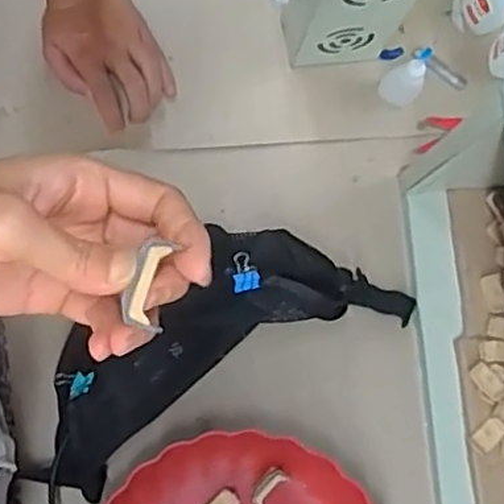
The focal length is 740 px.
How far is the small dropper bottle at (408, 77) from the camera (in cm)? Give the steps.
Edges: (378, 93), (432, 51)
Physical size: about 6.1 cm
Apparent size = sqrt((432 - 378)^2 + (93 - 51)^2) = 68 px
Depth = focal length * physical size / apparent size = 740 * 6.1 / 68 = 66.4 cm
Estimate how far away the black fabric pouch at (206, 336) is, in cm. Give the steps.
Edges: (62, 486), (399, 291)
Physical size: about 31.5 cm
Apparent size = sqrt((399 - 62)^2 + (486 - 291)^2) = 389 px
Depth = focal length * physical size / apparent size = 740 * 31.5 / 389 = 59.9 cm
